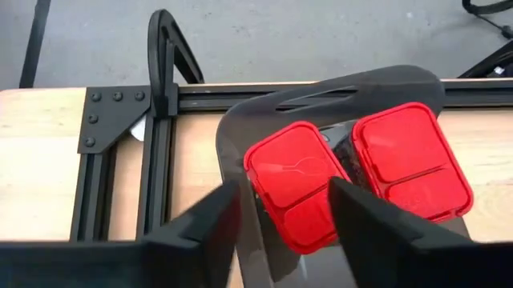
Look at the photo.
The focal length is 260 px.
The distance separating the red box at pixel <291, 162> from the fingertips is 0.030 metres.
